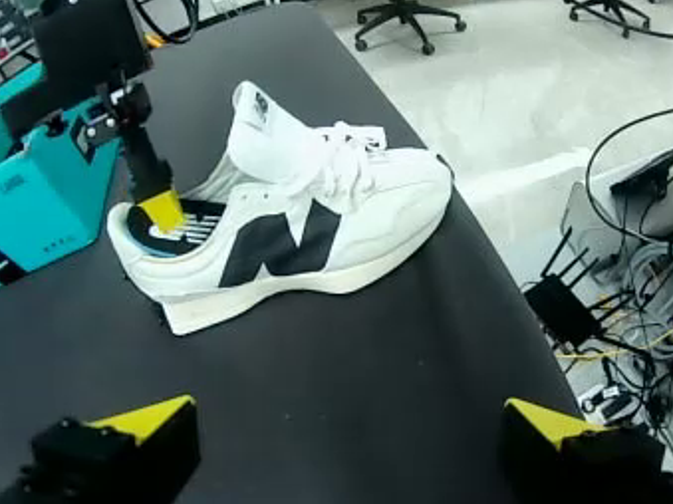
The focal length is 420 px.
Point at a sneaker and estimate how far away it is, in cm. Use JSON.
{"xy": [304, 209], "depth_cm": 31.5}
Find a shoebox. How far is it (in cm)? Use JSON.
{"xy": [0, 215], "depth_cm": 36.8}
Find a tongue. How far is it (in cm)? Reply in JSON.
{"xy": [269, 141], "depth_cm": 28.1}
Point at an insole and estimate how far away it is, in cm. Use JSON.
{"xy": [203, 215], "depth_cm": 32.6}
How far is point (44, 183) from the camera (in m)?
0.37
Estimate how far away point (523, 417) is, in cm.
9.2
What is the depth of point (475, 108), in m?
1.69
